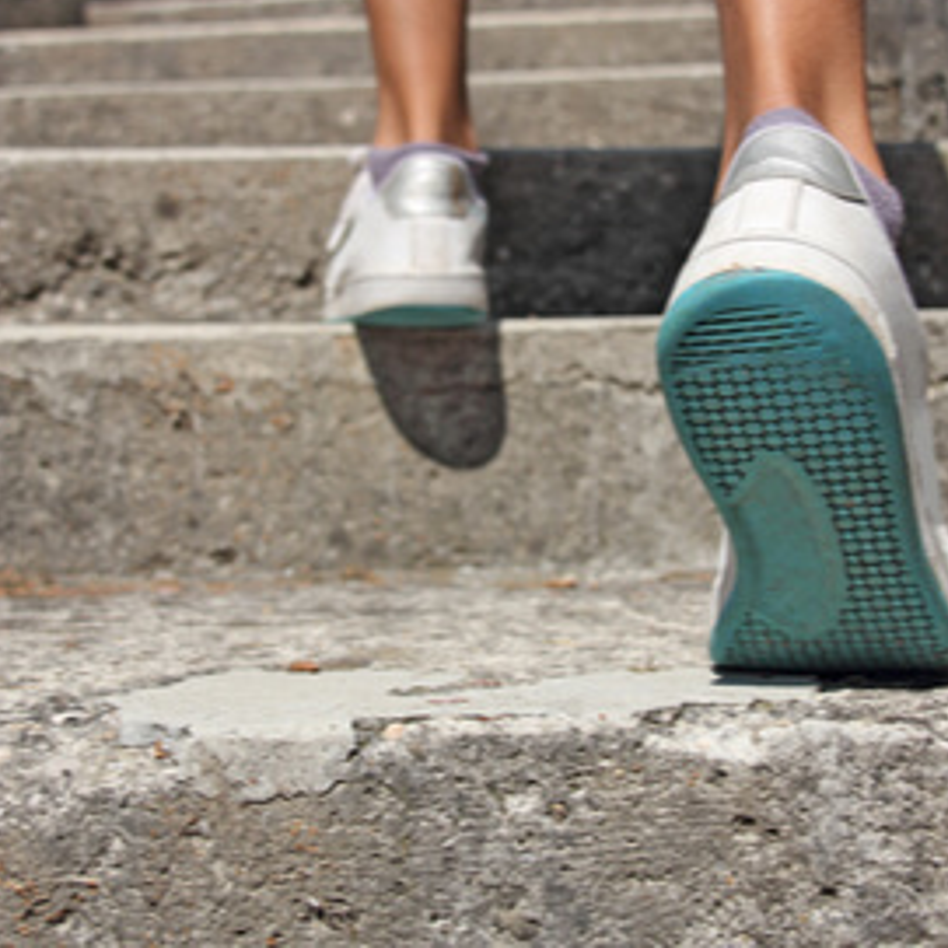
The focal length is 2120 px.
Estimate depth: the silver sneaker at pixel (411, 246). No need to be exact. 105 centimetres
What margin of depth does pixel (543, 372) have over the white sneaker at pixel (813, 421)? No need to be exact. 35 centimetres
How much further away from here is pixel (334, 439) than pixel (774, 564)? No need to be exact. 32 centimetres
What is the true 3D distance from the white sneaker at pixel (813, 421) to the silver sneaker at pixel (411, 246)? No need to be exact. 33 centimetres
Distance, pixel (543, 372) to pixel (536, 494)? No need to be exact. 6 centimetres
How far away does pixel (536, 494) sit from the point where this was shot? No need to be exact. 111 centimetres
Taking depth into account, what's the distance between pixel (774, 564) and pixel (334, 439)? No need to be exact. 37 centimetres
